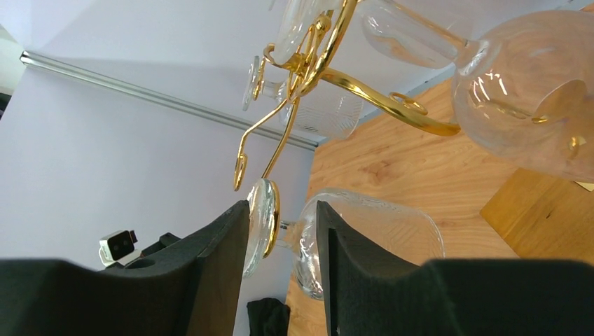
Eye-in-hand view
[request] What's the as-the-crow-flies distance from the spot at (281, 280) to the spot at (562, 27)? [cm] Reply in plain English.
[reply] I'd say 102.0 cm.
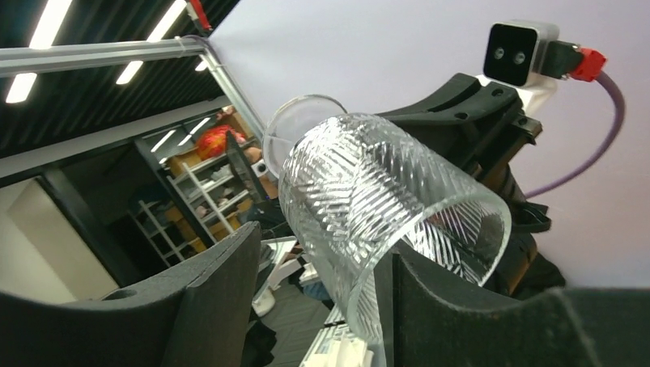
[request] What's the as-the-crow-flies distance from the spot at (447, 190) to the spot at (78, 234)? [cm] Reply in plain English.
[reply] I'd say 467.7 cm.
